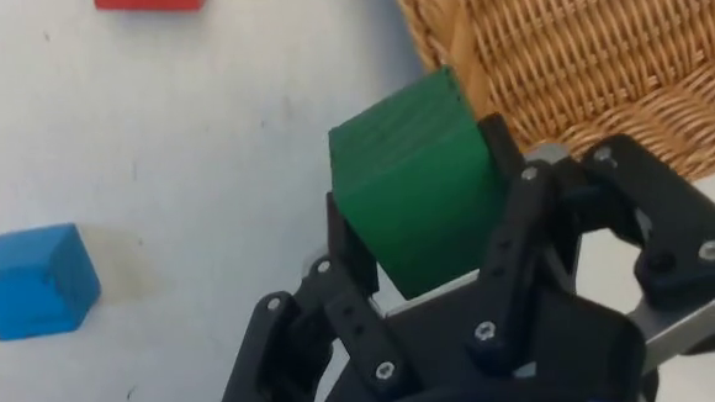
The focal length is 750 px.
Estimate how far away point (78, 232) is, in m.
0.47
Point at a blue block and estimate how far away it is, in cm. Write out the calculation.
Position in the image: (35, 283)
Opposite edges: (26, 231), (42, 335)
Apparent size = sqrt((42 - 26)**2 + (335 - 231)**2) = 105 px
True size ~ 6.5 cm
Depth = focal length * true size / apparent size = 750 * 6.5 / 105 = 46.4 cm
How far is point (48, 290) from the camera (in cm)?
43.4
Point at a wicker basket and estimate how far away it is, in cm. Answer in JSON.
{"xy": [583, 58], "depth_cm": 39.1}
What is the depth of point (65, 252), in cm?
45.0
